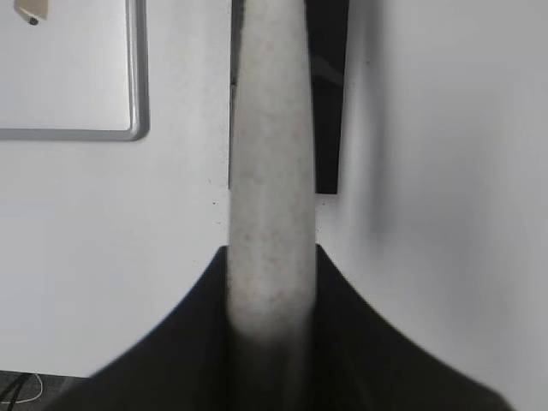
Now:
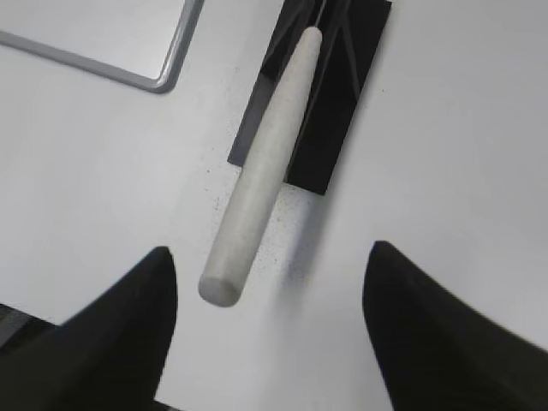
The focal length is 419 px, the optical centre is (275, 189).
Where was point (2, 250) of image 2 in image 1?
[55, 331]
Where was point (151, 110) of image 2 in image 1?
[137, 161]
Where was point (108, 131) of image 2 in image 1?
[103, 194]
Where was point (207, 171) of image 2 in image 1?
[213, 204]
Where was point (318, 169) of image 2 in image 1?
[322, 169]
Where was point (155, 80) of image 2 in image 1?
[128, 131]
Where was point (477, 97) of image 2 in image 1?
[473, 36]
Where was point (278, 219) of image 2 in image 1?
hidden
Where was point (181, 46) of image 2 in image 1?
[141, 85]
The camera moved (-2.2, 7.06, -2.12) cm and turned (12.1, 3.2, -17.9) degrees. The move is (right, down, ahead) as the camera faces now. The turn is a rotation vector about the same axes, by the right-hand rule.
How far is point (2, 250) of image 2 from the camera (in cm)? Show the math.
Match in image 1: (55, 331)
Lens distortion: small
With the camera's turn undone = (55, 331) rotated by (-12.1, -3.2, 17.9) degrees = (-48, 353)
Shift in y = 353 - 250 = 103 px
Pixels from centre = 353 - 189 = 164 px
Depth = (focal length × move down - pixels from centre × move ahead) / shift = (419 × 7.06 - 164 × (-2.12)) / 103 = (2958.14 - (-347.68)) / 103 = 3305.82 / 103 = 32.1 cm
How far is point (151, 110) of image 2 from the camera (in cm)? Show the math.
Match in image 1: (137, 161)
Lens distortion: small
With the camera's turn undone = (137, 161) rotated by (-12.1, -3.2, 17.9) degrees = (113, 203)
Shift in y = 203 - 110 = 93 px
Pixels from centre = 203 - 189 = 14 px
Depth = (focal length × move down - pixels from centre × move ahead) / shift = (419 × 7.06 - 14 × (-2.12)) / 93 = (2958.14 - (-29.68)) / 93 = 2987.82 / 93 = 32.1 cm
